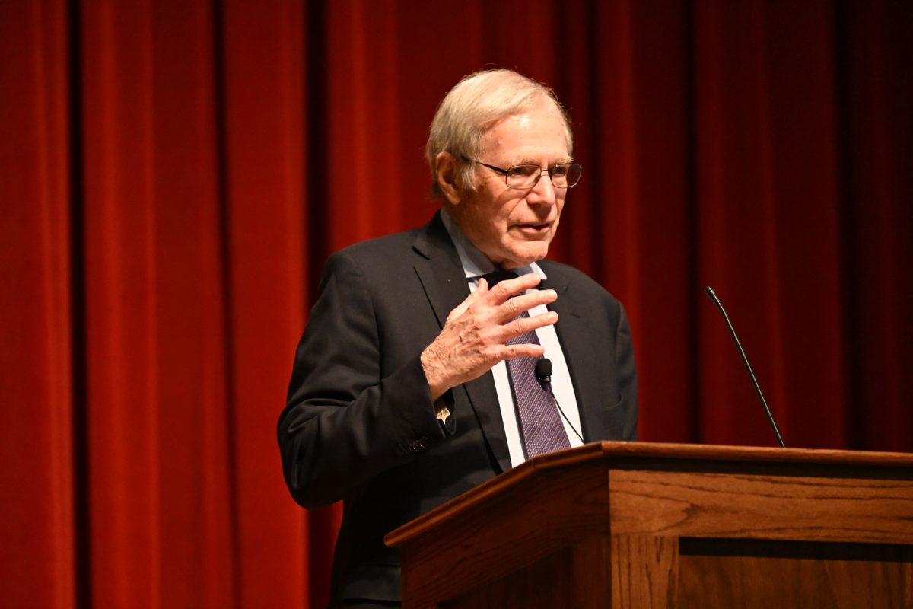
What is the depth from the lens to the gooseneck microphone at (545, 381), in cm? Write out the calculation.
Opposite edges: (545, 357), (581, 442)
Real size across the view ≈ 10.1 cm
Size in the image = √((581 - 545)² + (442 - 357)²) = 92 px
Focal length ≈ 4810 px
Depth = focal length · real size / size in the image = 4810 · 10.1 / 92 = 528.1 cm
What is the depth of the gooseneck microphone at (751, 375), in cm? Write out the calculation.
Opposite edges: (708, 286), (785, 447)
Real size across the view ≈ 19.2 cm
Size in the image = √((785 - 708)² + (447 - 286)²) = 178 px
Depth = focal length · real size / size in the image = 4810 · 19.2 / 178 = 518.8 cm
